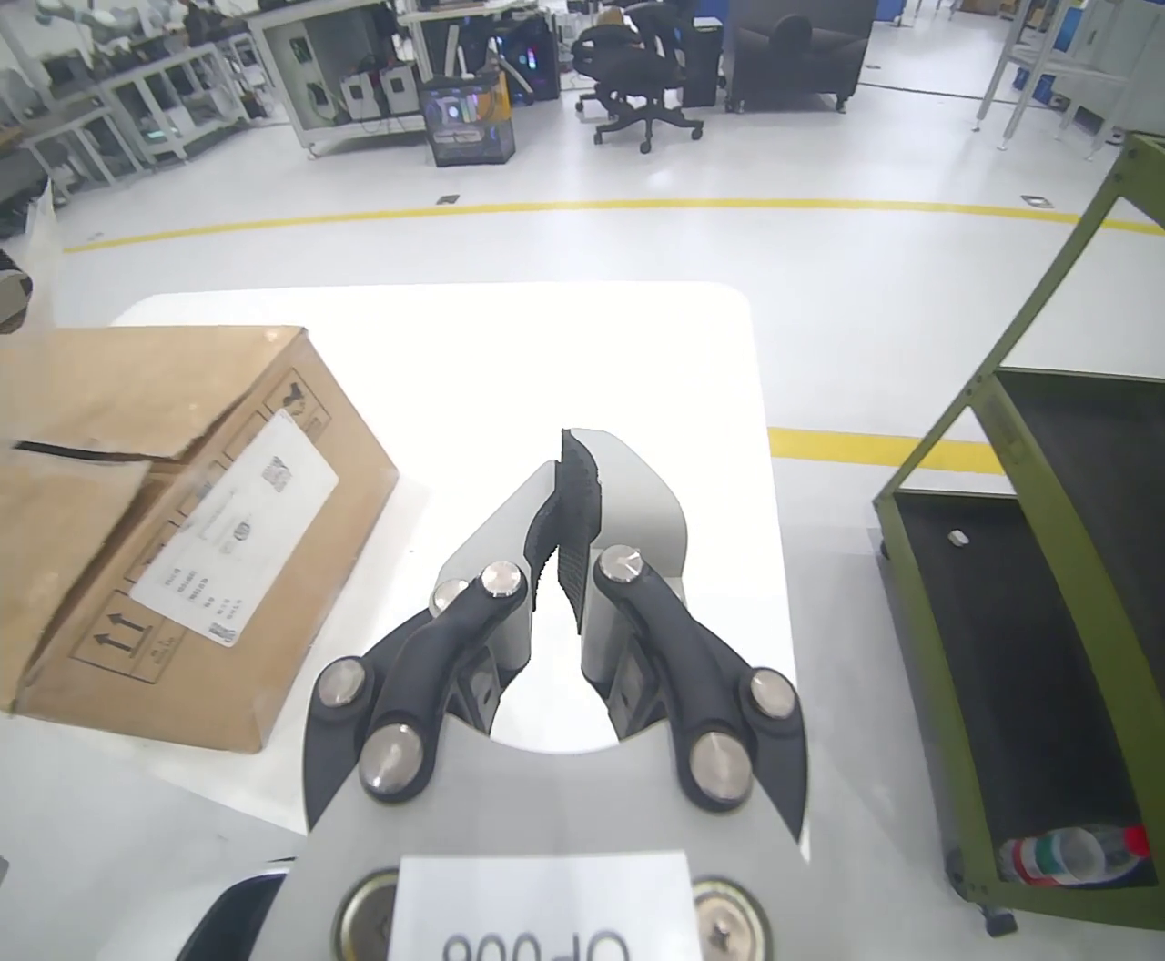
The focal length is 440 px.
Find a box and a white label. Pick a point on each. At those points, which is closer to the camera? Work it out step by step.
Box: pixel (137, 510), depth: about 21.0 cm
White label: pixel (235, 537), depth: about 25.5 cm
Compare the depths: 21.0 < 25.5
Answer: box
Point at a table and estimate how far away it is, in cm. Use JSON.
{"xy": [563, 364], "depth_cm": 47.7}
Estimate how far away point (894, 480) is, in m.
0.807
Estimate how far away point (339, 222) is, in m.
2.244
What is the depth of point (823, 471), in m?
1.034
